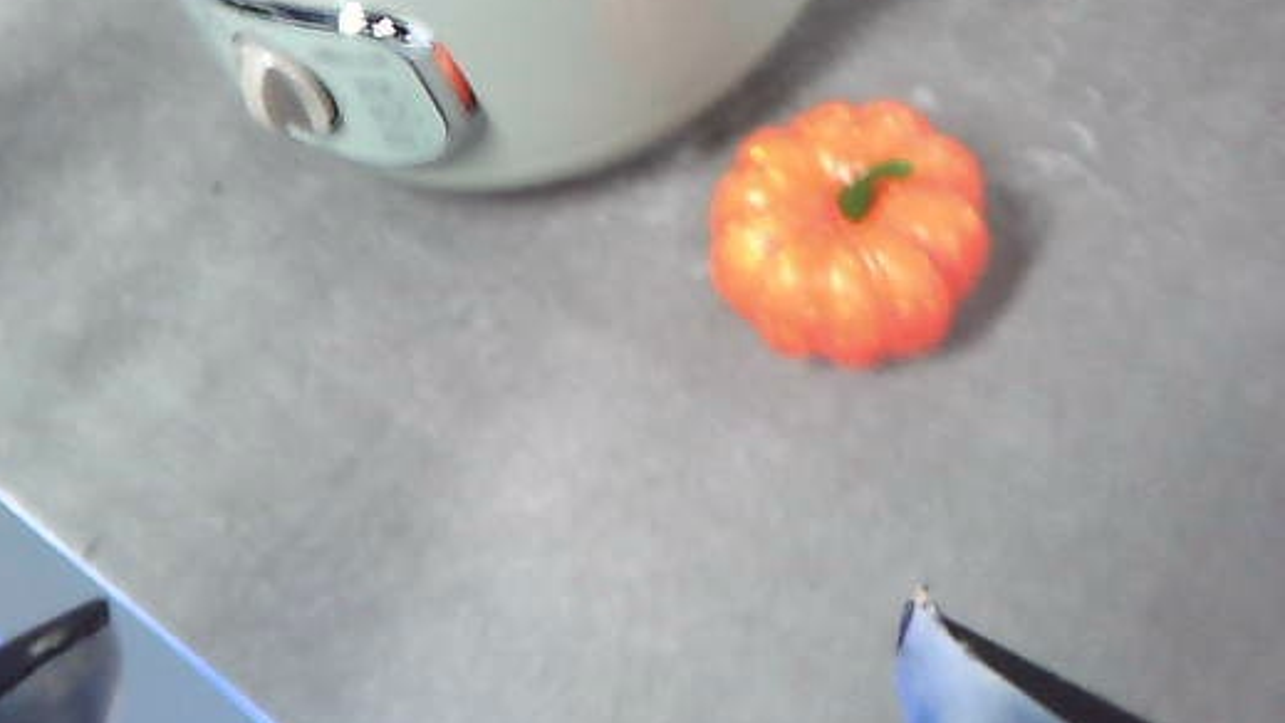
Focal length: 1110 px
depth from camera for the pumpkin
(in centimetres) Return JSON.

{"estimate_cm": 32.8}

narrower than 4 centimeters, the pumpkin? Return JSON.

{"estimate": false}

